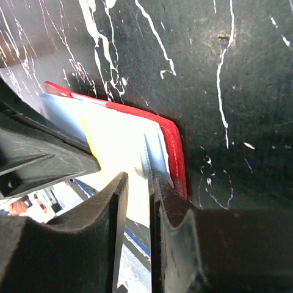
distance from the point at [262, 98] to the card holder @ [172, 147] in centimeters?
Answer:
5.6 centimeters
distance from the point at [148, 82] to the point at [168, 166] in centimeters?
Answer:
4.7 centimeters
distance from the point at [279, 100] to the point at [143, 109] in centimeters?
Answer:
7.7 centimeters
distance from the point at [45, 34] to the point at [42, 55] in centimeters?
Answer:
3.3 centimeters
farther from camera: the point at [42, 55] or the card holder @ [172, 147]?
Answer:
The point at [42, 55]
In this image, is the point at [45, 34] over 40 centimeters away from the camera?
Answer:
No
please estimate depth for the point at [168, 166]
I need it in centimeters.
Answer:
13.5 centimeters
